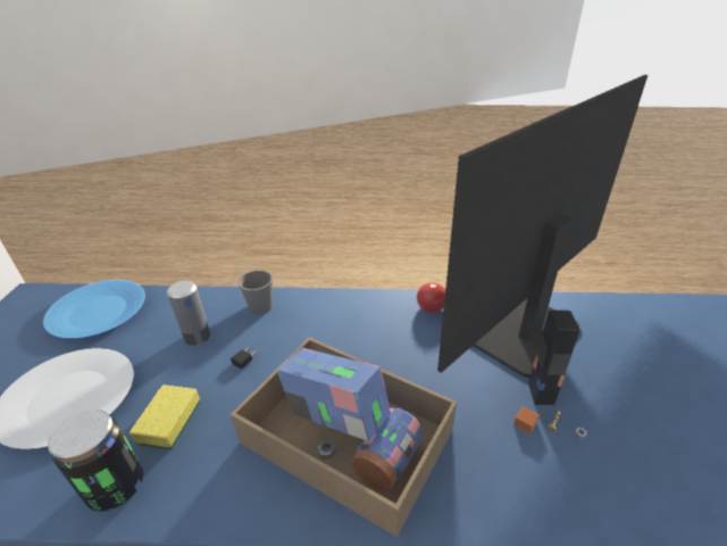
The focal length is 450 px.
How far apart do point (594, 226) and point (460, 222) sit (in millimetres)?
591

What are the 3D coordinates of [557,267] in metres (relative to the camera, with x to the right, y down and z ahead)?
(0.370, -0.010, 0.843)

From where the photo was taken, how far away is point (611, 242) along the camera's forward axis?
2556 mm

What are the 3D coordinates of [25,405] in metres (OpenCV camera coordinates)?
(-0.601, 0.236, 0.842)

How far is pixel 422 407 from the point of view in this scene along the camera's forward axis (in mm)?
774

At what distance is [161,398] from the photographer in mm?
806

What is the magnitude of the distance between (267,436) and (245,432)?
57mm

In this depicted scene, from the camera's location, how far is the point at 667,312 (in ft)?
3.256

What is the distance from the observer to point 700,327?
95.0 cm

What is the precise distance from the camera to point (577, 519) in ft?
2.098

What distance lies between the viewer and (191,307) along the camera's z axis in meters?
0.901

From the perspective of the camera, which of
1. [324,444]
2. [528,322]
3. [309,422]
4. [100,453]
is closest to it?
[100,453]

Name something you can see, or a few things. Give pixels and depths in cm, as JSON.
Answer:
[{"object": "block", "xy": [526, 420], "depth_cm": 75.3}, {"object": "plate", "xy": [59, 395], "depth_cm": 86.0}, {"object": "sponge", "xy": [165, 418], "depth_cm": 77.3}, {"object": "monitor", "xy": [528, 223], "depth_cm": 72.6}]

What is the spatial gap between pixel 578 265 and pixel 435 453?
2011 millimetres

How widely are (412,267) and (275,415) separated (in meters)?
1.679

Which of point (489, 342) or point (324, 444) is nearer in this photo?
point (324, 444)

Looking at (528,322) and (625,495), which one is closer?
(625,495)

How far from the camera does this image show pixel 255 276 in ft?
3.410
